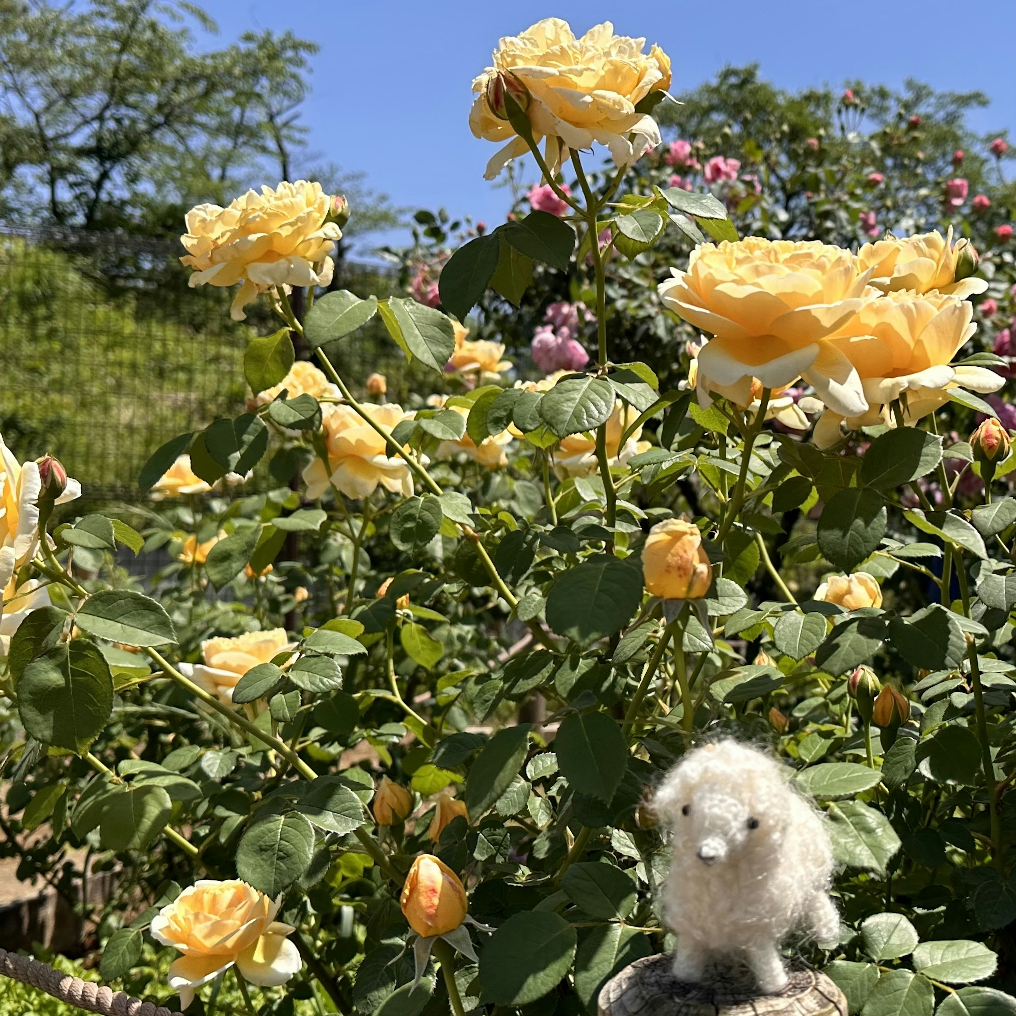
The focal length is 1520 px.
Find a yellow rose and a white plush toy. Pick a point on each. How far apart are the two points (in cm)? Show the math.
Yellow rose: at (771, 316), depth ≈ 65.3 cm
White plush toy: at (741, 863), depth ≈ 59.6 cm
Difference across the image ≈ 22.2 cm
Depth difference = 65.3 − 59.6 = 5.7 cm
Total distance = √(difference across the image² + depth difference²) = √(22.2² + 5.7²) = 22.9 cm
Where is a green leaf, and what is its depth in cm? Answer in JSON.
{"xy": [66, 696], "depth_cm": 68.3}
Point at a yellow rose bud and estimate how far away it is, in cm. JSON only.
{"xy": [433, 897], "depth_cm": 66.3}
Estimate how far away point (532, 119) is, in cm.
74.4
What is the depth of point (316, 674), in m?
0.778
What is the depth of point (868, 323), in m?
0.674
